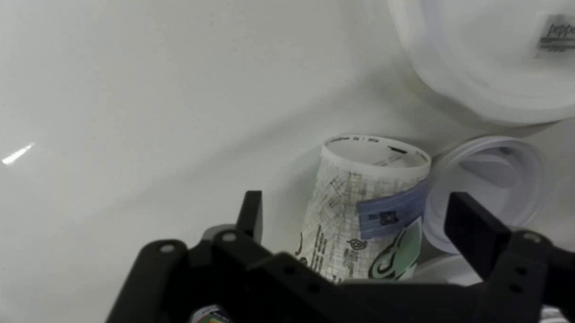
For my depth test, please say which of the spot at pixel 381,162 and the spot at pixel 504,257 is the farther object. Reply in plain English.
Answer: Checking the spot at pixel 381,162 against the spot at pixel 504,257, the farther from the camera turns out to be the spot at pixel 381,162.
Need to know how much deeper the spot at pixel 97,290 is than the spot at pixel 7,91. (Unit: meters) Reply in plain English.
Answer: The depth gap between the spot at pixel 7,91 and the farther spot at pixel 97,290 is 0.074 m.
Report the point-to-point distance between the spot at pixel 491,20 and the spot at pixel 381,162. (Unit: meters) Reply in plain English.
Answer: Measured in 3D, the distance from the spot at pixel 491,20 to the spot at pixel 381,162 is 0.106 m.
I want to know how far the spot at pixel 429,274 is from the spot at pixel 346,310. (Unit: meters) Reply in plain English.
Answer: The spot at pixel 429,274 and the spot at pixel 346,310 sit about 0.242 m from each other.
